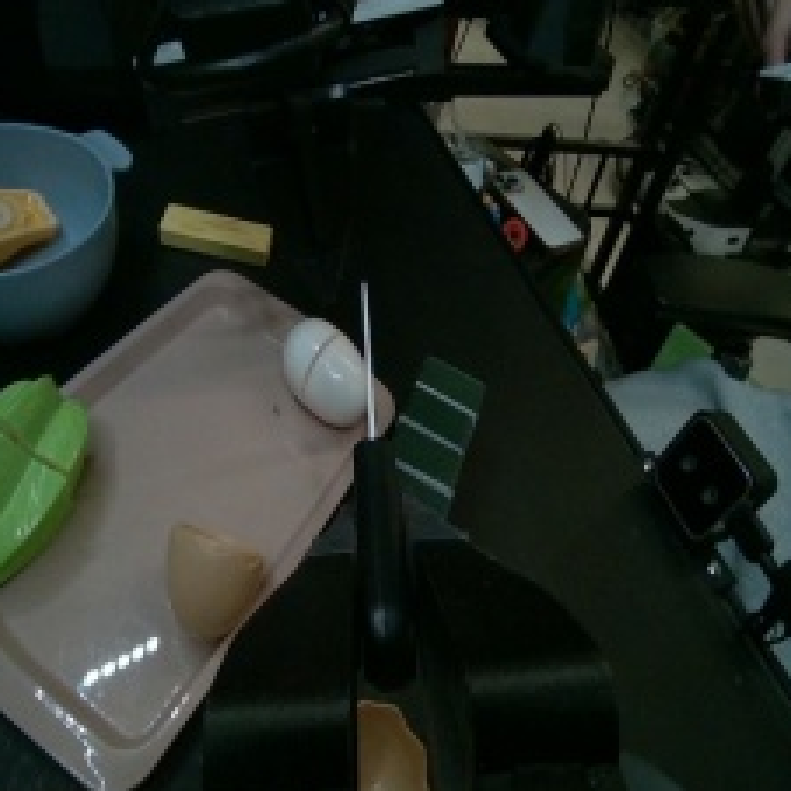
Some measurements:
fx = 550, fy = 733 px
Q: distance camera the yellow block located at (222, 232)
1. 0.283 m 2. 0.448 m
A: 2
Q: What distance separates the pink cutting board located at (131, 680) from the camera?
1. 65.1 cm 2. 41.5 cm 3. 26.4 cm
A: 3
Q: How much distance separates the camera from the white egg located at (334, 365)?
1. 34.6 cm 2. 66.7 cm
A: 1
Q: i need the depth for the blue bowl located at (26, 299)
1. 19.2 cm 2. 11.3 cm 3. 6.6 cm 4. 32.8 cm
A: 4
